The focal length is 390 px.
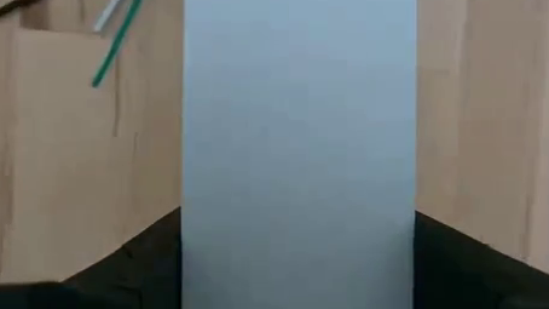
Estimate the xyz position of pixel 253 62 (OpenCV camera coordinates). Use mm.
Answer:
(-4, -19, 81)

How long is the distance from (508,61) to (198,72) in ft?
0.507

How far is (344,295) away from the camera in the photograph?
0.272ft

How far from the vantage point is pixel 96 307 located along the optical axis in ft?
0.151

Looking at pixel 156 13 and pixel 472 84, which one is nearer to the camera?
pixel 156 13

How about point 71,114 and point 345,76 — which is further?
point 71,114

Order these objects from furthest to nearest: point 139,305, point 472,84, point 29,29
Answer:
point 472,84
point 29,29
point 139,305

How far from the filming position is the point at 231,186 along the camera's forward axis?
3.16 inches

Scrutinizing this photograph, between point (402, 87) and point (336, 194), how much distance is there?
2.6 centimetres

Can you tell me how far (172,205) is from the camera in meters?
0.144

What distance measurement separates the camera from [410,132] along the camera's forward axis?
8.4cm

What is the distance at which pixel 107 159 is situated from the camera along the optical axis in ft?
0.450

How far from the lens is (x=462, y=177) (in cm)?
17.5

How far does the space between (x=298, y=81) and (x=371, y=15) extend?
2.1 cm

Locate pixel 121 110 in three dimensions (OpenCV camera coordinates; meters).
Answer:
(-0.055, -0.016, 0.137)

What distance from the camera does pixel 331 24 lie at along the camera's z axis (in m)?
0.082

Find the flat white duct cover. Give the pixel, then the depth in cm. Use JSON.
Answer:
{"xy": [299, 131], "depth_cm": 8.1}
